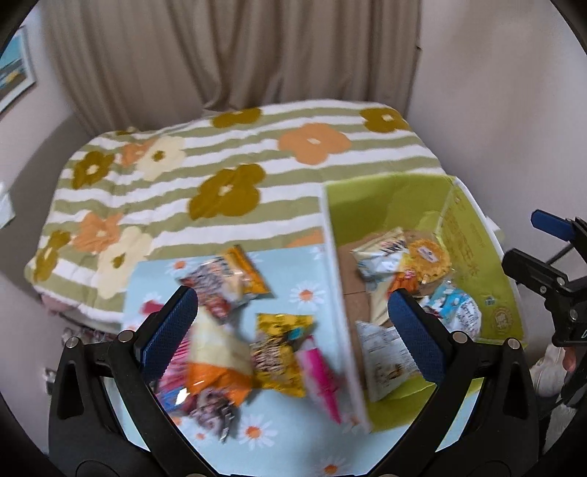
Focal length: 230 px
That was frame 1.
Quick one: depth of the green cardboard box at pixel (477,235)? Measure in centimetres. About 27 centimetres.
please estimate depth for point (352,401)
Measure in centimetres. About 15 centimetres.
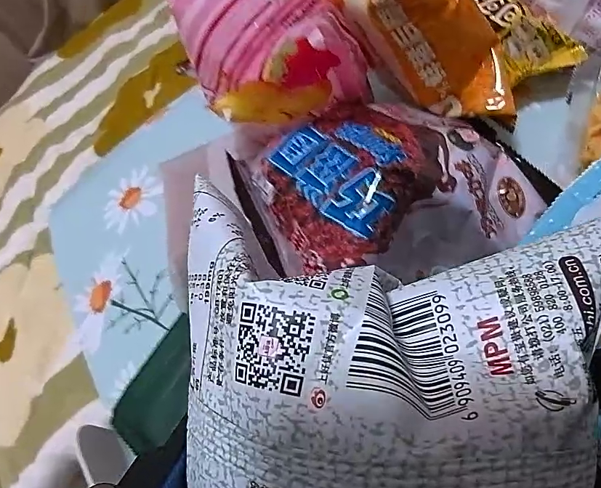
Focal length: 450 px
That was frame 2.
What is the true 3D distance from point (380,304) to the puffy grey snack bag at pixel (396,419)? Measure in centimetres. About 2 centimetres.
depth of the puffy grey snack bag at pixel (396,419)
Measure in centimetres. About 7 centimetres.
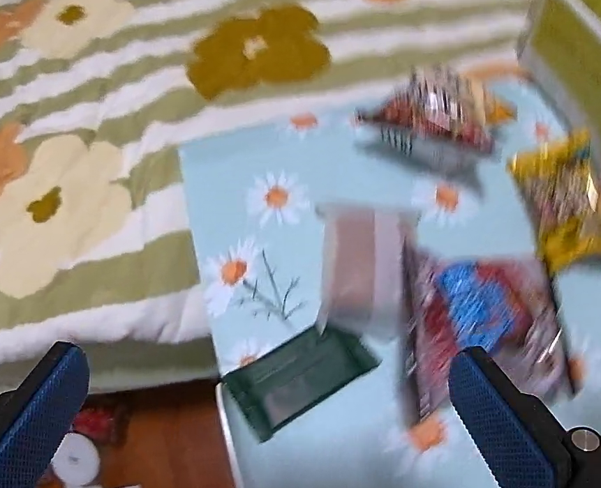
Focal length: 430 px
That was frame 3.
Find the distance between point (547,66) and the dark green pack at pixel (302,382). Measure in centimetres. About 41 centimetres.
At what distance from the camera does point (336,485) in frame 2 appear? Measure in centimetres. About 7 centimetres.
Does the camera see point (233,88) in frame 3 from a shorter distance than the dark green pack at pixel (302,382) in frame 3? No.
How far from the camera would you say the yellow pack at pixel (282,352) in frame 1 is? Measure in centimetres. About 25 centimetres.
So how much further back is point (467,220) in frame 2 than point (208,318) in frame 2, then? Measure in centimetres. About 6 centimetres.
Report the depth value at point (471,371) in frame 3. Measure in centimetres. About 10 centimetres.
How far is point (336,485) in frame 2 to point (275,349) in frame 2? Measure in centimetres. About 3 centimetres.
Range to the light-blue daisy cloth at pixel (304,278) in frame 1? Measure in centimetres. About 37 centimetres.
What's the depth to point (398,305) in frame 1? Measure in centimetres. About 10 centimetres.
